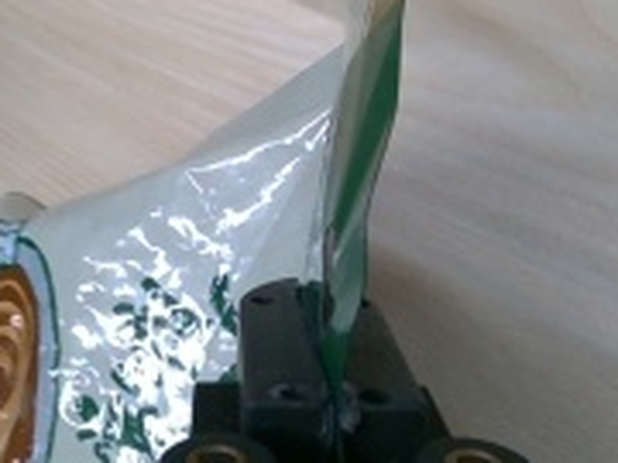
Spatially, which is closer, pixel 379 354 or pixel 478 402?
pixel 379 354

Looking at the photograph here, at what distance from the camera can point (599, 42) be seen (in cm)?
17.9

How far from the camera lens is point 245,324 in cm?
9.7

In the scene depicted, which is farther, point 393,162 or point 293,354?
point 393,162

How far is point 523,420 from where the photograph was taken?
153 mm

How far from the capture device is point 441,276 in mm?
169

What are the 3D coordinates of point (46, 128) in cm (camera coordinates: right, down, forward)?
(-8.0, -3.1, 22.2)

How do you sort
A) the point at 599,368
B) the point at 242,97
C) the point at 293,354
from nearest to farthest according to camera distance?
the point at 293,354 < the point at 599,368 < the point at 242,97

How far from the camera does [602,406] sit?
15.0 centimetres

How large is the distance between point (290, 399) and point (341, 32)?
5.57 inches

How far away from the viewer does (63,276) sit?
0.560 feet

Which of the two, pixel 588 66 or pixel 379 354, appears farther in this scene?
pixel 588 66

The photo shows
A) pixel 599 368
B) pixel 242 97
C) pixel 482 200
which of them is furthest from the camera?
pixel 242 97

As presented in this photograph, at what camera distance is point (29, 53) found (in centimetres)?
23.6

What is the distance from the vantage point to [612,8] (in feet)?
0.597

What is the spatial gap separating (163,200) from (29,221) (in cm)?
4.2

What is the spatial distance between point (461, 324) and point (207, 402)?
0.086m

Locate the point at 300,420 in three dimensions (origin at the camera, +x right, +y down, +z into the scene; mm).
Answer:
(-1, 20, 77)

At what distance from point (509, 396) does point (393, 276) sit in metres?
0.036

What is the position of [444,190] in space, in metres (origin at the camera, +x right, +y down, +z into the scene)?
(0.030, -0.009, 0.176)

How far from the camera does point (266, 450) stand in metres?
0.072

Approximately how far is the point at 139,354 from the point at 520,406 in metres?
0.081
